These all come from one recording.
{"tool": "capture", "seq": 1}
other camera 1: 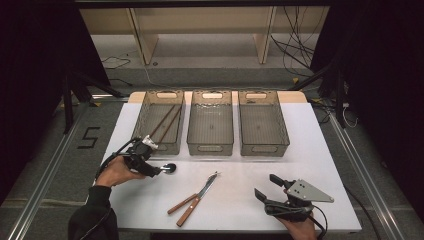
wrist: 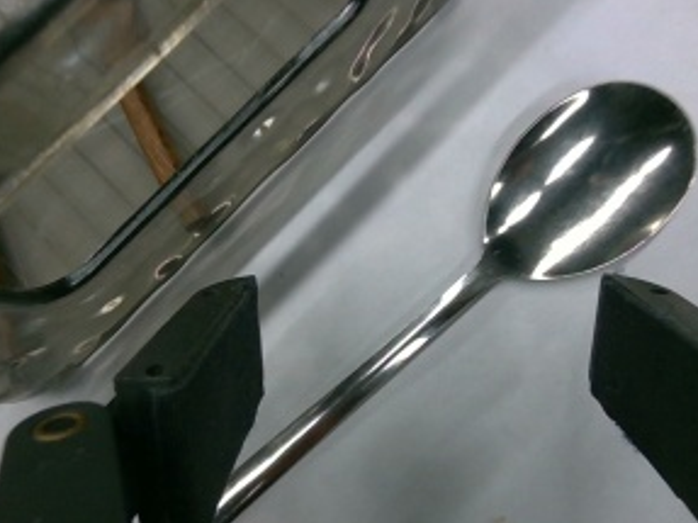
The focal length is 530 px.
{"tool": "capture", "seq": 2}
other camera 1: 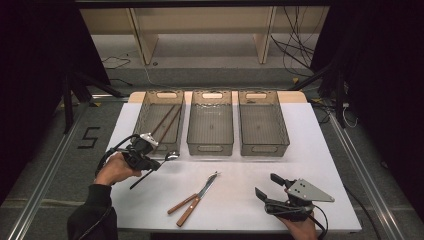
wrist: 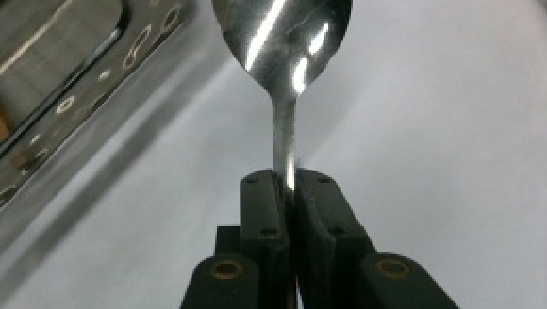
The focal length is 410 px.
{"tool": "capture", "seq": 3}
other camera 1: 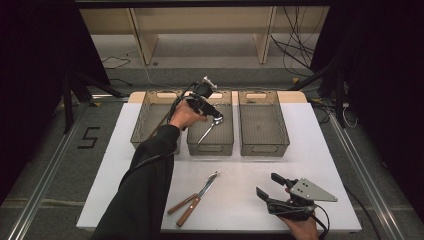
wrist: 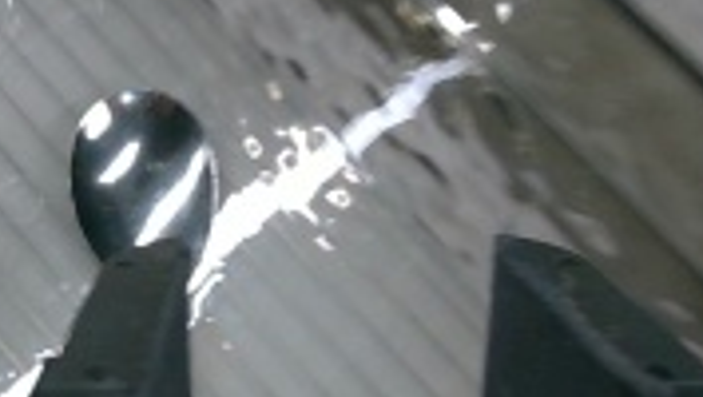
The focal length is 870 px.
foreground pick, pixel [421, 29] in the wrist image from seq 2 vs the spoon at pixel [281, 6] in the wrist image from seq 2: the spoon at pixel [281, 6] in the wrist image from seq 2
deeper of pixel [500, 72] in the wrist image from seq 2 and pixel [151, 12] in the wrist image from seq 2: pixel [500, 72] in the wrist image from seq 2
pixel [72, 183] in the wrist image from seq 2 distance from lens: 146 millimeters
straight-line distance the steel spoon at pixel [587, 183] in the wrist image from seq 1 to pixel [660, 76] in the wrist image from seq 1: 36 millimeters
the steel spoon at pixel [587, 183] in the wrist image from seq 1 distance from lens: 118 millimeters
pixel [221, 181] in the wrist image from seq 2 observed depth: 154 millimeters
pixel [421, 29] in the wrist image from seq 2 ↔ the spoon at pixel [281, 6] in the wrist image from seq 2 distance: 101 millimeters
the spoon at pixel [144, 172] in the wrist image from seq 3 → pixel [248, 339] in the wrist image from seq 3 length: 49 millimeters
